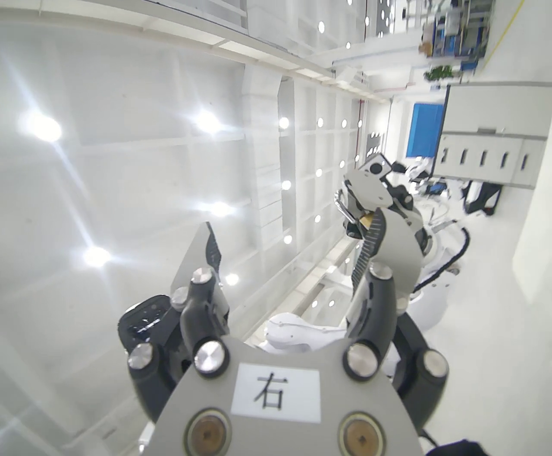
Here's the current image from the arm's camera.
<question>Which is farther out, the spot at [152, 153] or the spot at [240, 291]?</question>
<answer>The spot at [240, 291]</answer>
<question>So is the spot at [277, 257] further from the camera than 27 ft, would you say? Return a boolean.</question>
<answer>False</answer>
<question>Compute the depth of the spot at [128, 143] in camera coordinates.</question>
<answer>7.5 ft</answer>
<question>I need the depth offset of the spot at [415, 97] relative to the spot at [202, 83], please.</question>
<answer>7.3 ft</answer>
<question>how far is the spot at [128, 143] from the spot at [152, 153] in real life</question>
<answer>1.2 ft</answer>
